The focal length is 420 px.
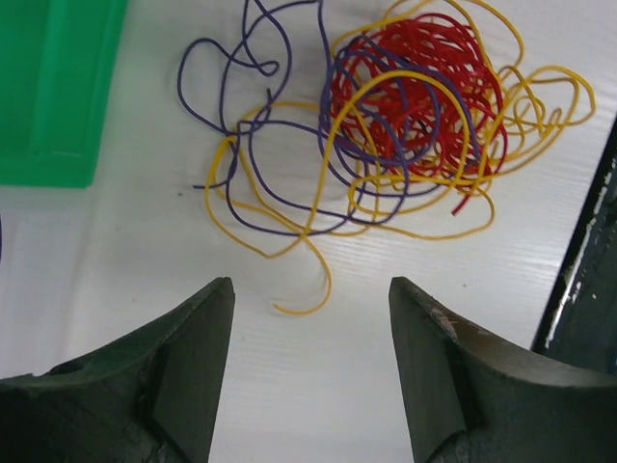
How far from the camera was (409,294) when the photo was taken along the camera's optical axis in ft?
0.391

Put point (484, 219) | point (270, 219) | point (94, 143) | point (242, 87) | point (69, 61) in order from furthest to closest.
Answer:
point (484, 219) → point (270, 219) → point (242, 87) → point (94, 143) → point (69, 61)

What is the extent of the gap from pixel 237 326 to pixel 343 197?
0.101 m

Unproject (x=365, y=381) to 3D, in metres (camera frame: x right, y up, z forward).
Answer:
(0.039, -0.101, 0.279)

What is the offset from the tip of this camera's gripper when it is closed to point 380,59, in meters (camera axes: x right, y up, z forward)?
(0.031, 0.095, 0.033)

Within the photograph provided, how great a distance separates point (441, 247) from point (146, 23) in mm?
207

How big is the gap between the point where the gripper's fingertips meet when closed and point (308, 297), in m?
0.110

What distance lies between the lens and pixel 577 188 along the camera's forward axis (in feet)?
0.871

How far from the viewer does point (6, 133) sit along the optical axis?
0.204 m

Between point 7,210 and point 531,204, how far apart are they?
282 millimetres

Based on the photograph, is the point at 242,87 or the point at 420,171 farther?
the point at 242,87

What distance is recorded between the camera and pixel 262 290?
25.2cm

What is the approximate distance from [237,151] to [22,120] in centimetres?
10.5

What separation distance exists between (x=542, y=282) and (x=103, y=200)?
280 millimetres

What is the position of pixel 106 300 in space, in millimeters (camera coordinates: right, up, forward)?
(-116, -40, 240)

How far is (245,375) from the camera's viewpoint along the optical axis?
0.265m

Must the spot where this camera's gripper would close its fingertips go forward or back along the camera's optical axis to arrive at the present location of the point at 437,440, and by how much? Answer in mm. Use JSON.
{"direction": "back", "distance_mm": 59}

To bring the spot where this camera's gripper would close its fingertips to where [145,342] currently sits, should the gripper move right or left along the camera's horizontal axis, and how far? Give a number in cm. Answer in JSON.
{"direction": "left", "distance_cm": 3.6}

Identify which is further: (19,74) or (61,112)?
(19,74)

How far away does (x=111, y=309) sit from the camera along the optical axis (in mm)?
241

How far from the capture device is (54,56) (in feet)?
0.541

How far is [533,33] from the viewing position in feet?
0.772

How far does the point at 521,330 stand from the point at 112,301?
26.7 centimetres

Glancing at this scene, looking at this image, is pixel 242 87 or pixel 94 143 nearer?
pixel 94 143

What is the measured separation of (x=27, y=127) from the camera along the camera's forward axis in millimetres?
208

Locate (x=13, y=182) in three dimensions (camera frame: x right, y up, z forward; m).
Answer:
(-0.117, 0.019, 0.167)

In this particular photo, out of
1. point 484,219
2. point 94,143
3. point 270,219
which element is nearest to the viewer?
point 94,143
